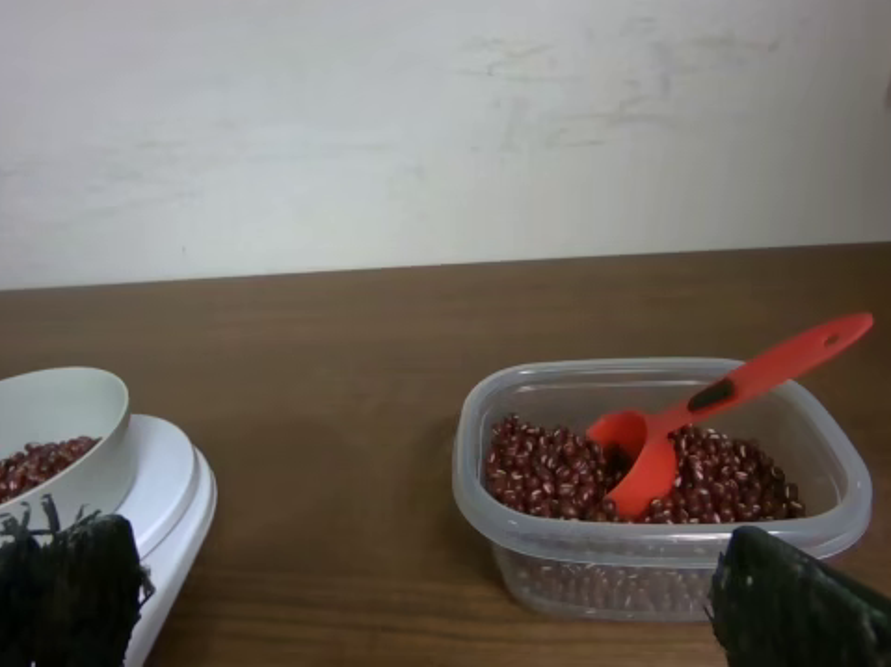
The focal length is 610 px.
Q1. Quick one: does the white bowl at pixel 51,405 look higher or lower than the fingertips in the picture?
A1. The white bowl at pixel 51,405 is higher in the picture.

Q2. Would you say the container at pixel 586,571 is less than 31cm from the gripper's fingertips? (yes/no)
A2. yes

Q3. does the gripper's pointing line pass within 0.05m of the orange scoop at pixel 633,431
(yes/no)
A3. no

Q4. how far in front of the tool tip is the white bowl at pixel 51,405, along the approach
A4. It's 21.7cm.

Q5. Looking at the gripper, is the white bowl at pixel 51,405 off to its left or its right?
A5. Left, no doubt.

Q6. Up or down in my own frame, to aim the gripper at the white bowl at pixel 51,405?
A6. For pointing at the white bowl at pixel 51,405, the required vertical shift in the gripper frame is down.

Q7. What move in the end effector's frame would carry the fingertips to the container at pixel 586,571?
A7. The TCP reaches the container at pixel 586,571 after a tool-frame translation of 5.9cm to the right, 11.4cm down and 10.6cm forward.

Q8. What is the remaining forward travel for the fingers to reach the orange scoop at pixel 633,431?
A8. Roughly 17.7cm.

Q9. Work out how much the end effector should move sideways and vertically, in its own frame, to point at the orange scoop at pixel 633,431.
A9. Move the gripper 9.6cm to the right and 9.6cm down.

